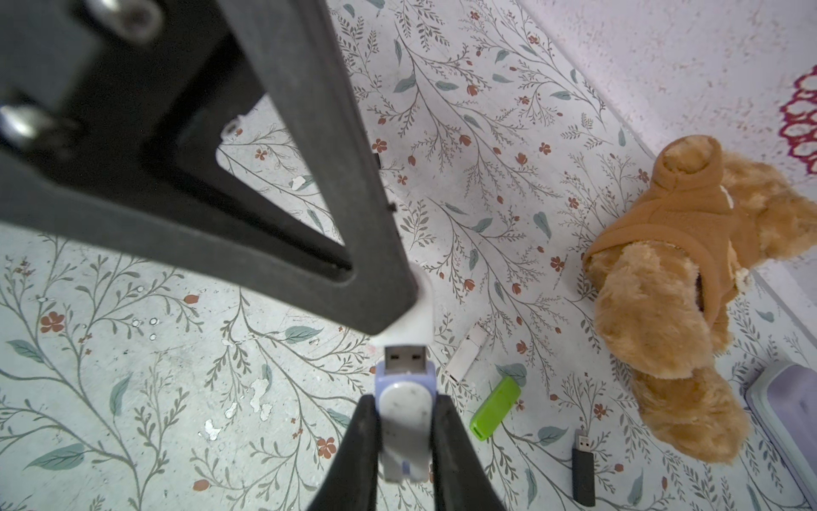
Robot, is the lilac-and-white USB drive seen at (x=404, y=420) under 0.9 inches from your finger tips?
yes
